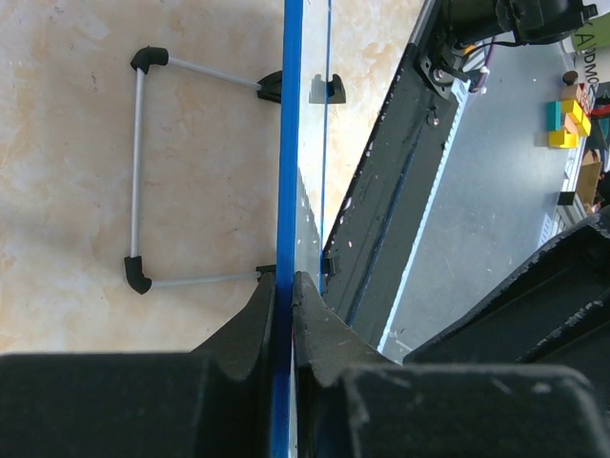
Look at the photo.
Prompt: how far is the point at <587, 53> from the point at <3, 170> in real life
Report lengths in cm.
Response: about 95.0 centimetres

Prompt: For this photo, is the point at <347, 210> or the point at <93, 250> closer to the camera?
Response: the point at <93, 250>

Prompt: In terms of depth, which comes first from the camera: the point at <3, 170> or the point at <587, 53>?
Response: the point at <3, 170>

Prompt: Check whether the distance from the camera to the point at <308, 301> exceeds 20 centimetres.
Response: no

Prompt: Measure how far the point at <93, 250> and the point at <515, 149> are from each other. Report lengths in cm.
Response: about 63.4 centimetres

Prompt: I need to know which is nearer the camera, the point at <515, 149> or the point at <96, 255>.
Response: the point at <96, 255>

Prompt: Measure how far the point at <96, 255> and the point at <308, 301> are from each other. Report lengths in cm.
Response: about 18.5 centimetres

